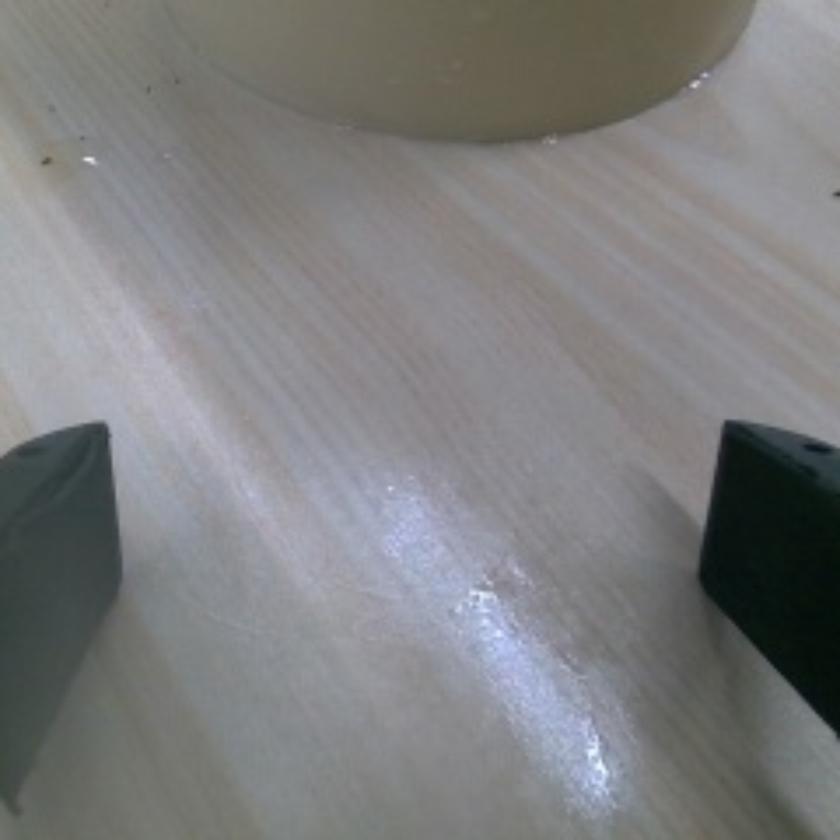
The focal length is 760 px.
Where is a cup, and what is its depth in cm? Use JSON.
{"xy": [421, 68], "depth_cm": 13.1}
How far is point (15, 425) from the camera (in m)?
0.115
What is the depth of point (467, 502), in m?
0.108
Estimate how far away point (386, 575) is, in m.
0.103
